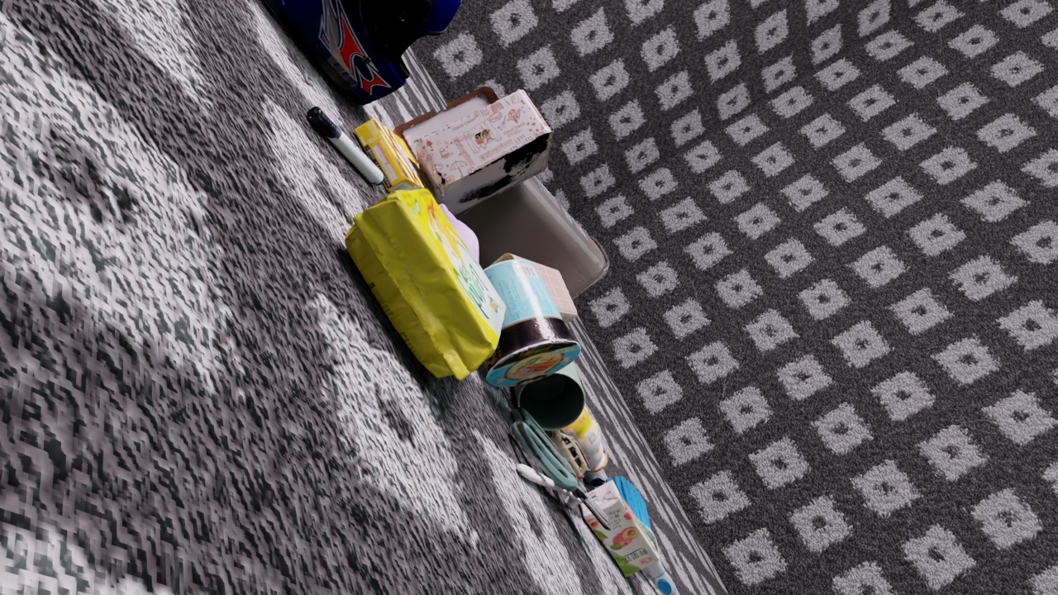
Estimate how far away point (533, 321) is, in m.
0.814
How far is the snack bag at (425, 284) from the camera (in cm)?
70.6
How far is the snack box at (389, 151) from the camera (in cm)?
98.0
